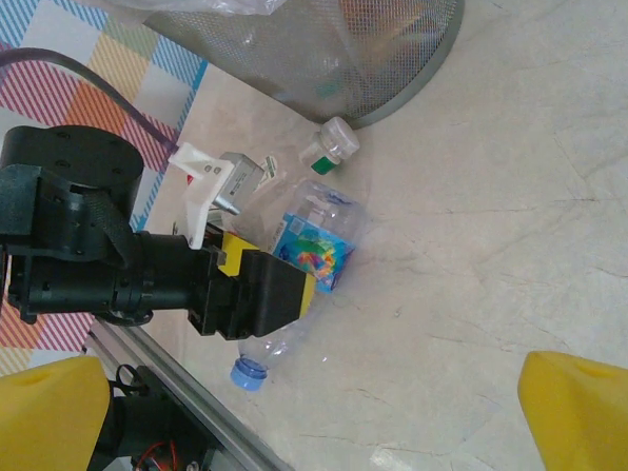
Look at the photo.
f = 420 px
the blue-capped bottle at pixel [259, 360] depth value (inches):
15.7
the blue-capped bottle at pixel [259, 360] side relative to gripper (left/right):
left
